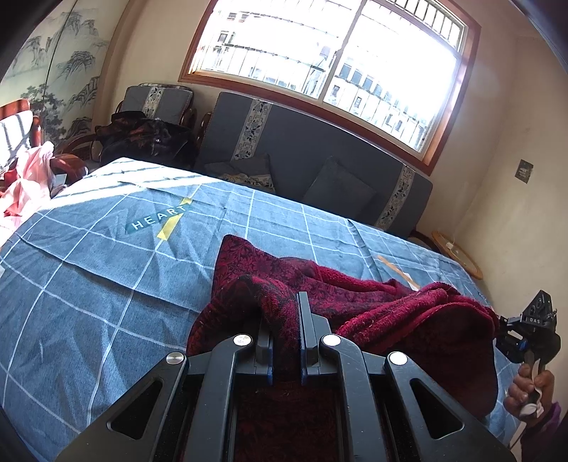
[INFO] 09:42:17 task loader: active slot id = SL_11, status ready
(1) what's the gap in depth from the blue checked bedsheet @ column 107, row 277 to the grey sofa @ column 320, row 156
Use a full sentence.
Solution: The camera's distance to the grey sofa @ column 320, row 156 is greater than its distance to the blue checked bedsheet @ column 107, row 277 by 1031 millimeters.
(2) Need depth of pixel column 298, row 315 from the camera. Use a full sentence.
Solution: From where the picture was taken, pixel column 298, row 315 is about 101 millimeters away.
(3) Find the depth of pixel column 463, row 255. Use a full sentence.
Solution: From the viewpoint of this photo, pixel column 463, row 255 is 1290 millimeters away.
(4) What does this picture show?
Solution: A dark red garment lies on a blue checked sheet in a room with a grey sofa and a large window, with part of a gripper in the foreground.
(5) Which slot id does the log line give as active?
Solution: SL_11
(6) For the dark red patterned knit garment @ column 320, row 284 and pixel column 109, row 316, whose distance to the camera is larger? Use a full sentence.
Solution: Of the dark red patterned knit garment @ column 320, row 284 and pixel column 109, row 316, the one farther from the camera is the dark red patterned knit garment @ column 320, row 284.
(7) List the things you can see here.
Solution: A dark red garment, a blue checked sheet, a grey sofa, cushions, a large window, a round wooden table, black gripper parts and a hand.
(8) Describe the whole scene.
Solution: A dark red patterned garment is bunched up on a surface covered with a blue checked sheet, with black gripper parts in front of it and a hand holding another black device at the right. Behind it, a long grey sofa with patterned strips stands below a large wood-framed window. A wall with a painted plant design is at the far left.
